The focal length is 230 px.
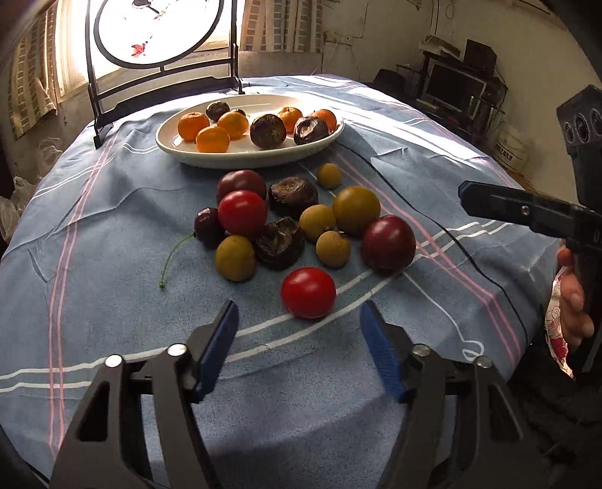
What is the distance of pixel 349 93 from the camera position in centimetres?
54.3

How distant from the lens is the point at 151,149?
0.899 ft

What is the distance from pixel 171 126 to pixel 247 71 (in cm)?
100.5

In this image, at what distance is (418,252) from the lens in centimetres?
17.2

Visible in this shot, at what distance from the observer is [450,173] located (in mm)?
266

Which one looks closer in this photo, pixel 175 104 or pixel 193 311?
pixel 193 311

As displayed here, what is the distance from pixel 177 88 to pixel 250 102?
0.731ft

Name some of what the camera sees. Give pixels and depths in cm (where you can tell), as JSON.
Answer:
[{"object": "white plate", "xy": [240, 160], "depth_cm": 20.0}, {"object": "red tomato", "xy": [308, 293], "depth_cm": 12.1}, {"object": "thin black cable", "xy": [412, 206]}]

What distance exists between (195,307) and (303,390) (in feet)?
0.269

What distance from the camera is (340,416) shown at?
8.3 centimetres

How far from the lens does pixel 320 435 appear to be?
0.076m

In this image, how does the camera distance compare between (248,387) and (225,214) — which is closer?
(248,387)

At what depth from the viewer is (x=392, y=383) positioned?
0.066 meters

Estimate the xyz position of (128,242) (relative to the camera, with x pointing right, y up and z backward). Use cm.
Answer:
(-14.7, 0.4, -16.0)

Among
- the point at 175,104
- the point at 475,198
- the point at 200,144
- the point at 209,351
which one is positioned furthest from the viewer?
the point at 175,104

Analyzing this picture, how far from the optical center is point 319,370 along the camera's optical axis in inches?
4.45

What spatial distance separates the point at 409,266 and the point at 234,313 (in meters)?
0.130

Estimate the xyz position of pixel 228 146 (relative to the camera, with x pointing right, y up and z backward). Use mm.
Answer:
(-86, 124, -259)
